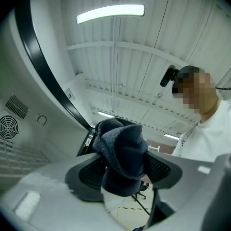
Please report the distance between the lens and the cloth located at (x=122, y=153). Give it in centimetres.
9.0 centimetres
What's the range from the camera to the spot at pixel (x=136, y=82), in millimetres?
1710 millimetres
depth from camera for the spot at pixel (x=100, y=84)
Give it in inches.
90.8 inches
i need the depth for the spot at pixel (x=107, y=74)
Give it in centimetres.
186.3 centimetres
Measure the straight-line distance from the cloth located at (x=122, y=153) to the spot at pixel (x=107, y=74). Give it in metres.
2.193 metres
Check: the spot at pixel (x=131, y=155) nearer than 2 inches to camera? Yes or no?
No
